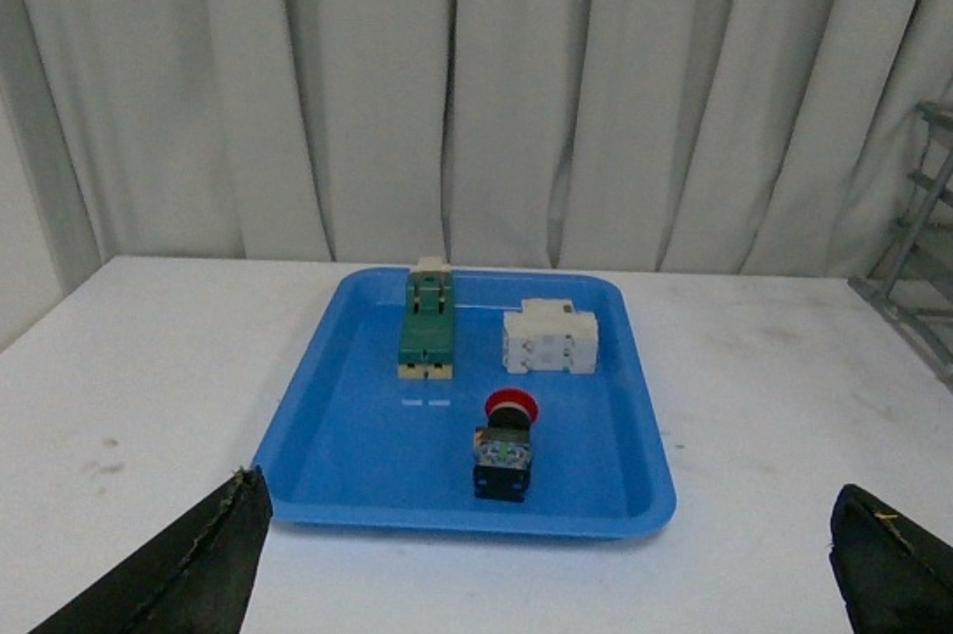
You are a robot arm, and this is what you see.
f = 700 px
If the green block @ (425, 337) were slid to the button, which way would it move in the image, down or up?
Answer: down
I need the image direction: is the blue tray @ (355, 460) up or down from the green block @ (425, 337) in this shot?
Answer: down
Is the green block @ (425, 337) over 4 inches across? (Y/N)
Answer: N
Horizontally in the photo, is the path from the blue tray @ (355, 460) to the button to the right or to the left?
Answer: right
